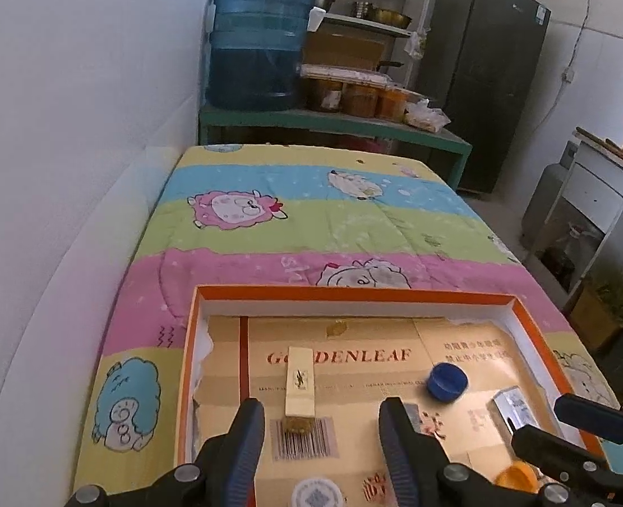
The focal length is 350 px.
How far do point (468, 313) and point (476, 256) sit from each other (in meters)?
0.148

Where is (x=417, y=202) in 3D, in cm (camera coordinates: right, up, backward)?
(16.5, 8.4, -52.2)

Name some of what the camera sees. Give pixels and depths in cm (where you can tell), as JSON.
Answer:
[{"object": "blue water jug", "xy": [255, 49]}, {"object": "striped cartoon quilt", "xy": [306, 240], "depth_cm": 38.0}]

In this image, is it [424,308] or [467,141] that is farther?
[467,141]

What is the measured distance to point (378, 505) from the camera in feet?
0.514

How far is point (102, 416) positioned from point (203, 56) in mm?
854

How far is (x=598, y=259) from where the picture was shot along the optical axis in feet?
3.321

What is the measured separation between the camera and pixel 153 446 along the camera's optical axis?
170mm

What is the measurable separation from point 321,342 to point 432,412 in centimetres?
9.9

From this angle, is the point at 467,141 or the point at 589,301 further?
the point at 467,141

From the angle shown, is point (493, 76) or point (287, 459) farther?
point (493, 76)

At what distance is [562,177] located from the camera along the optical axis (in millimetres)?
1312

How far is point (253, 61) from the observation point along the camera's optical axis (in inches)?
32.21

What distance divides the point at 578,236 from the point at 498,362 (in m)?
1.401

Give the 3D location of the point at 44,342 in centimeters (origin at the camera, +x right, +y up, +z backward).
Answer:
(-16.1, -4.4, -15.6)

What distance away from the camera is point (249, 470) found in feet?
0.273

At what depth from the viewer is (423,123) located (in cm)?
97.1

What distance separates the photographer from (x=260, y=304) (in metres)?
0.265
